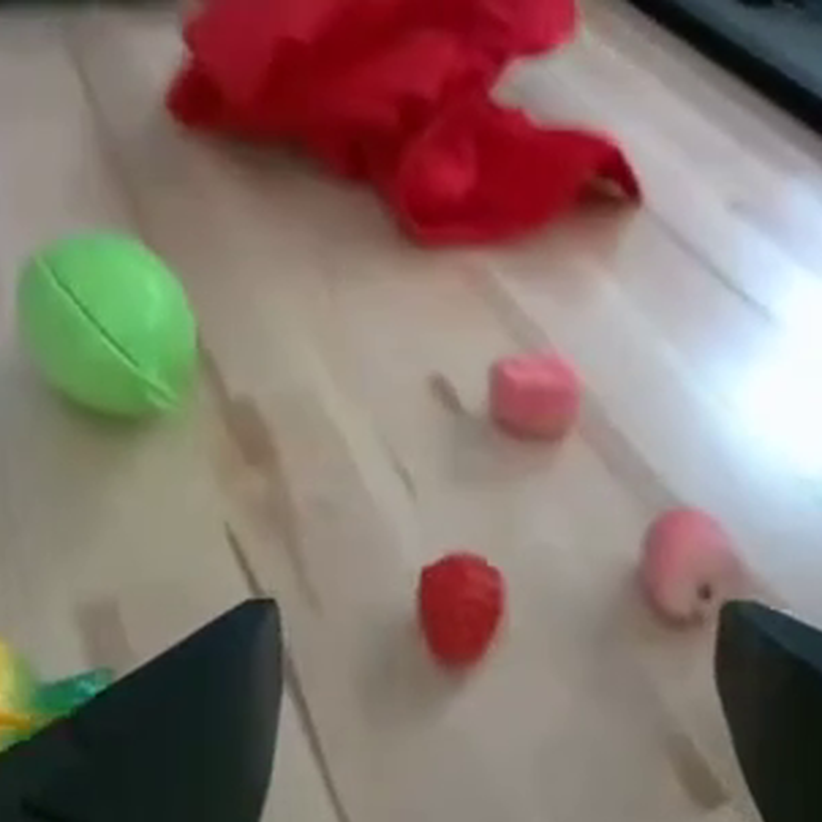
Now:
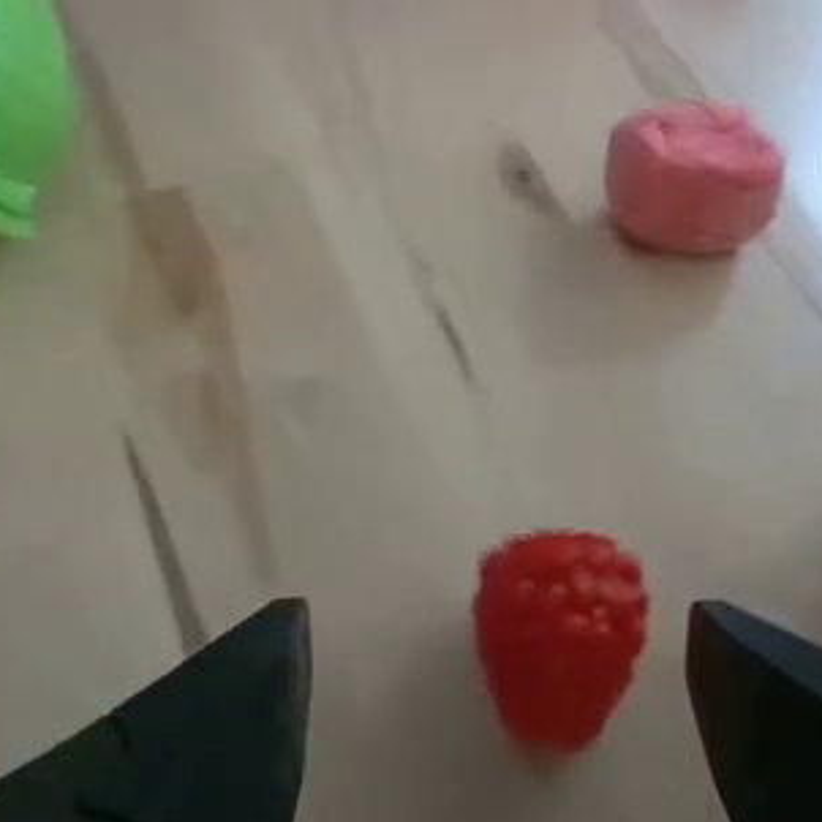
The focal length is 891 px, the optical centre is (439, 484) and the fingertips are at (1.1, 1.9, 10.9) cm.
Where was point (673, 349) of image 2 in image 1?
[527, 485]
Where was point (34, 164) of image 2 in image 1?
[178, 382]
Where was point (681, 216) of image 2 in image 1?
[526, 410]
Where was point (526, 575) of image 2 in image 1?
[443, 576]
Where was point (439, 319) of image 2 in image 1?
[397, 467]
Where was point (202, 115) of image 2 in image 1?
[259, 359]
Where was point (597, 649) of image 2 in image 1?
[480, 611]
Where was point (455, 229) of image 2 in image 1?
[406, 421]
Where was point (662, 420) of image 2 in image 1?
[519, 518]
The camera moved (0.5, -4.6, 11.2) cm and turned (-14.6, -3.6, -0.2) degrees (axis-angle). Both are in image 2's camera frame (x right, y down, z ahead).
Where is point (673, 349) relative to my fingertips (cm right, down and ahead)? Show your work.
Same point in image 1: (527, 485)
Lens distortion: small
Without the rotation = (527, 485) rotated by (14.6, 3.6, 0.2) degrees = (589, 252)
Parallax in y = 252 − 349 = -97 px
Pixels from centre = 252 − 484 = -232 px
Depth = (focal length × move down − pixels from centre × move ahead) ÷ parallax = (891 × (-4.6) − (-232) × 11.2) ÷ (-97) = (-4098.6 − (-2598.4)) ÷ (-97) = -1500.2 ÷ (-97) = 15.5 cm
Right of the camera = (x − centre x) × depth ÷ focal length = (673 − 439) × 15.5 ÷ 891 = 4.1 cm
Down from the camera = (y − centre y) × depth ÷ focal length = (349 − 484) × 15.5 ÷ 891 = -2.3 cm
Offset = (right, down, depth) − fingertips = (4.1, -2.3, 15.5) − (1.1, 1.9, 10.9) = (3.0, -4.2, 4.6) cm
Between the fingers? no
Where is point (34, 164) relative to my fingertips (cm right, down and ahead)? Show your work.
Same point in image 1: (178, 382)
Lens distortion: small
Without the rotation = (178, 382) rotated by (14.6, 3.6, 0.2) degrees = (224, 143)
Parallax in x = 224 − 34 = 190 px
Pixels from centre = 224 − 439 = -215 px
Depth = (focal length × move right − pixels from centre × move ahead) ÷ parallax = (891 × 0.5 − (-215) × 11.2) ÷ 190 = (445.5 − (-2408)) ÷ 190 = 2853.5 ÷ 190 = 15.0 cm
Right of the camera = (x − centre x) × depth ÷ focal length = (34 − 439) × 15.0 ÷ 891 = -6.8 cm
Down from the camera = (y − centre y) × depth ÷ focal length = (164 − 484) × 15.0 ÷ 891 = -5.4 cm
Offset = (right, down, depth) − fingertips = (-6.8, -5.4, 15.0) − (1.1, 1.9, 10.9) = (-7.9, -7.3, 4.1) cm
Between the fingers? no
